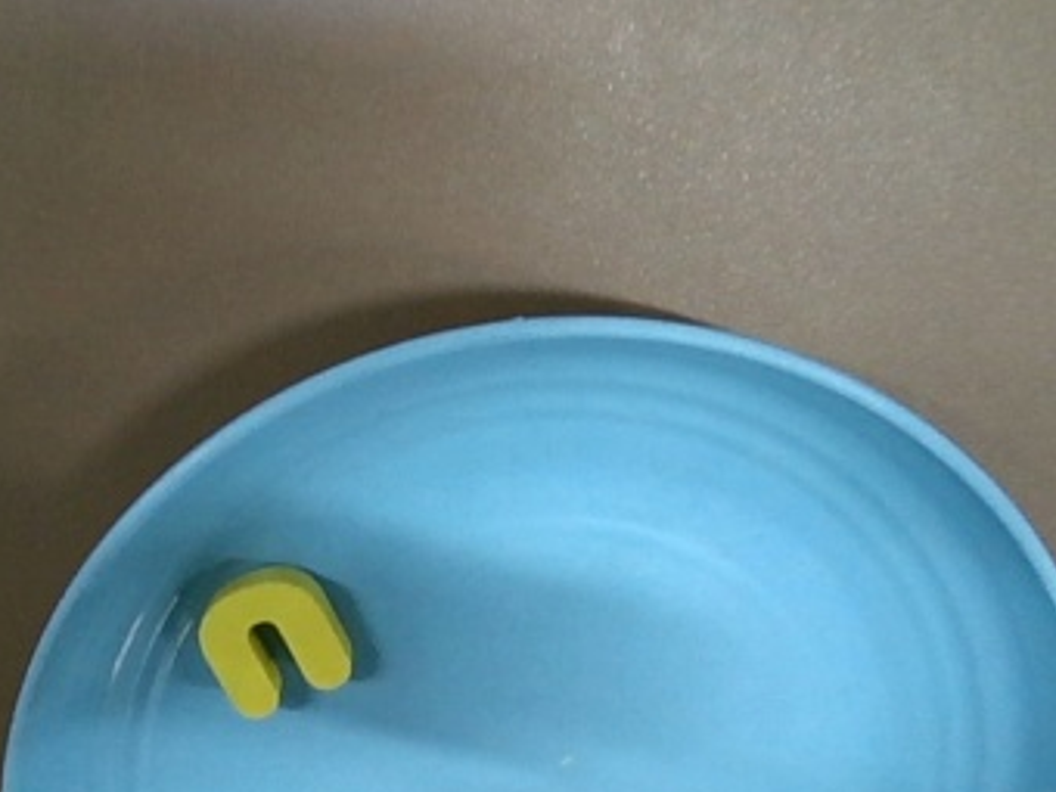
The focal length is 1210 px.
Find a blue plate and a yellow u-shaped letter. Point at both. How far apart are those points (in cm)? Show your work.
Blue plate: at (722, 684), depth ≈ 22.7 cm
Yellow u-shaped letter: at (287, 600), depth ≈ 21.0 cm
Offset in the image plane ≈ 8.1 cm
Depth offset = 22.7 - 21.0 = 1.7 cm
Distance = √(offset in the image plane² + depth offset²) = √(8.1² + 1.7²) = 8.3 cm
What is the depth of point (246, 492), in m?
0.20
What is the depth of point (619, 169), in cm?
19.7
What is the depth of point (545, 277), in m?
0.20
